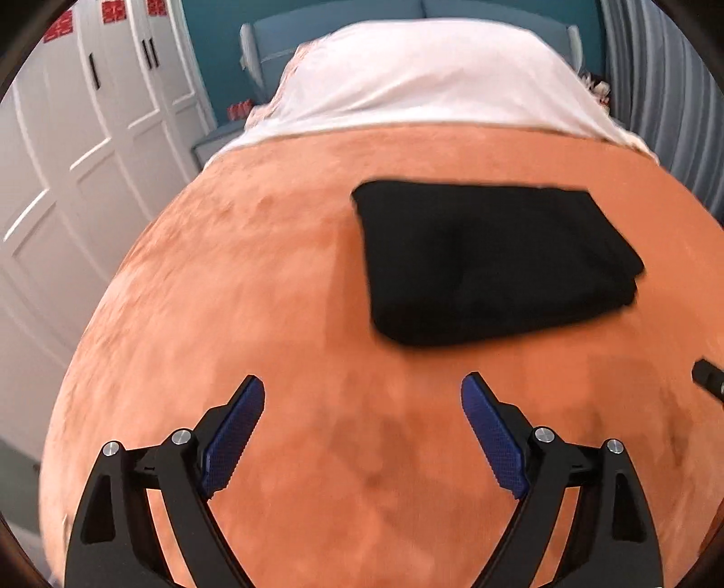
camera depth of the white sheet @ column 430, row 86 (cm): 62.7
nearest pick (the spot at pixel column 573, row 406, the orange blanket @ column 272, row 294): spot at pixel column 573, row 406
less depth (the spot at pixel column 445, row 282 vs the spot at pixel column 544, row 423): spot at pixel column 544, row 423
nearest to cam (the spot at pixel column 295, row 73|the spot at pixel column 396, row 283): spot at pixel column 396, row 283
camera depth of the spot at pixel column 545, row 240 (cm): 24.1
